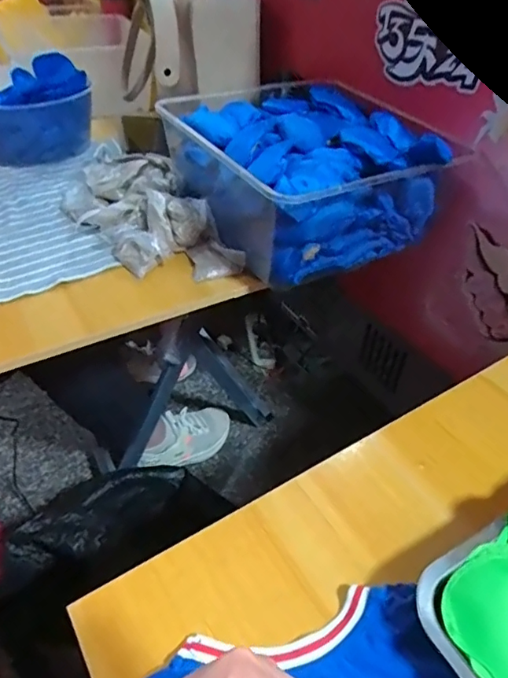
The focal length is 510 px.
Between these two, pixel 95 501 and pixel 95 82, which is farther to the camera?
pixel 95 82

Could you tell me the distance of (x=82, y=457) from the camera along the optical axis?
1091mm

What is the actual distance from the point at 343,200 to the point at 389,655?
0.446 m

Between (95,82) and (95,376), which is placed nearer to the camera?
(95,376)

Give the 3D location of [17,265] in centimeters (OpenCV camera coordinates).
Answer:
(-31.0, -9.7, 67.3)

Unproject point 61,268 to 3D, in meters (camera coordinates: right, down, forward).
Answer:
(-0.247, -0.090, 0.658)

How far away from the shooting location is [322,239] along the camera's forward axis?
1.998ft

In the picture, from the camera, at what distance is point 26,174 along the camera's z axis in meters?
0.868

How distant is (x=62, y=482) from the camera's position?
105.5 centimetres

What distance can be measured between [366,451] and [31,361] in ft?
1.160

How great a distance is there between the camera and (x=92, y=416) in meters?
1.017

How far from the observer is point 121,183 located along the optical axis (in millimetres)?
746

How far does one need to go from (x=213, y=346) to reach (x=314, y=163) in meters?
0.770

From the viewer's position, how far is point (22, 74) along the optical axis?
0.869 meters

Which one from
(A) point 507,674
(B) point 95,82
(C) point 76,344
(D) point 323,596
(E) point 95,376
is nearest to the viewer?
(A) point 507,674

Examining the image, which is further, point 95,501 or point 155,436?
point 155,436

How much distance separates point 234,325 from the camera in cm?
140.7

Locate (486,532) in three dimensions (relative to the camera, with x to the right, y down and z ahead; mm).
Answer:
(179, 150, 396)

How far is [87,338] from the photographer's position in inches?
22.12

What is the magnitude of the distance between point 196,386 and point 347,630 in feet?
3.024

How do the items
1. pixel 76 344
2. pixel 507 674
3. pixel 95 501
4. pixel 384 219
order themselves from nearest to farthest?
pixel 507 674, pixel 76 344, pixel 384 219, pixel 95 501

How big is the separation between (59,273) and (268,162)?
0.297m
